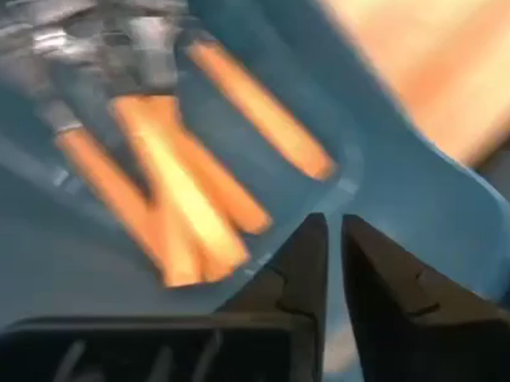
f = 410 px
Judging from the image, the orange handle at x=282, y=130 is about 5 in long.
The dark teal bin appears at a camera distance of 9 in.
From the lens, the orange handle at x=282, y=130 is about 10 in away.
